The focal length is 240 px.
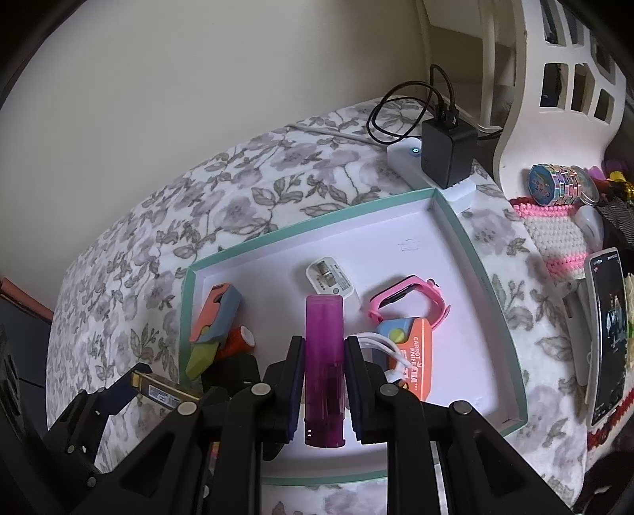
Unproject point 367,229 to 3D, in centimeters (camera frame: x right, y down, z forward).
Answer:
(4.8, -5.2, 24.9)

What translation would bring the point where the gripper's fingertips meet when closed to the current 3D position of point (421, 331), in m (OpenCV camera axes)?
(0.068, -0.001, 0.026)

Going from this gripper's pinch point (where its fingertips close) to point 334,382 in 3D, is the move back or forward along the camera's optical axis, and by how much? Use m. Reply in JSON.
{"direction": "back", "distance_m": 0.021}

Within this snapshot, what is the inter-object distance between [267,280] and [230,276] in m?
0.052

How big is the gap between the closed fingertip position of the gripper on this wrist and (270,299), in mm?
128

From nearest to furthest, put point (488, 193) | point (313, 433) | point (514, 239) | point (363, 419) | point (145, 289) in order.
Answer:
point (363, 419)
point (313, 433)
point (514, 239)
point (488, 193)
point (145, 289)

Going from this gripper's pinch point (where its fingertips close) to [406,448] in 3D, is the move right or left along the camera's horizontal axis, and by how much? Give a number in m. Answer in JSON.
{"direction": "right", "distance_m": 0.021}

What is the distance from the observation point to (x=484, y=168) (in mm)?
257

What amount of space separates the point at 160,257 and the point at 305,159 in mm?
280

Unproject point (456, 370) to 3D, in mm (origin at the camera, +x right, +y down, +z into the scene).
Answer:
(111, 75, 169)

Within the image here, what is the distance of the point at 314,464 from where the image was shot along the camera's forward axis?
16.5 cm

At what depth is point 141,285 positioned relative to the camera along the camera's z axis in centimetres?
32.8

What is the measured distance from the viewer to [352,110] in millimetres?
377

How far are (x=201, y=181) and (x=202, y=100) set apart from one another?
17.6cm

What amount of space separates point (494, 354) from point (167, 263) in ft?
1.406

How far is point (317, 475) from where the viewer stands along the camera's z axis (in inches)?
6.19

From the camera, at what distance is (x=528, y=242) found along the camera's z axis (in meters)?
0.194

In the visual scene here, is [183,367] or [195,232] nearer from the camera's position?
[183,367]

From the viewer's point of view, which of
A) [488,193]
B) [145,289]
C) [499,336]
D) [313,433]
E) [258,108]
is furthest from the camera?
[258,108]

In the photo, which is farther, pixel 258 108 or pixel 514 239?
pixel 258 108

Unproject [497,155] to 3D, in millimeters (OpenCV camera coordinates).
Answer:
(218, -153, 214)

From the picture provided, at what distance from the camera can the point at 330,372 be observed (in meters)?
0.110

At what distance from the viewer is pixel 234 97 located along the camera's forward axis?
36.0 cm

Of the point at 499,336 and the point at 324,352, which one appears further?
the point at 499,336

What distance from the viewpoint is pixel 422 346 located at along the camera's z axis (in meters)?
0.154

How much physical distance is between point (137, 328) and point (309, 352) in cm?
33.2

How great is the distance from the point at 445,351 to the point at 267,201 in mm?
277
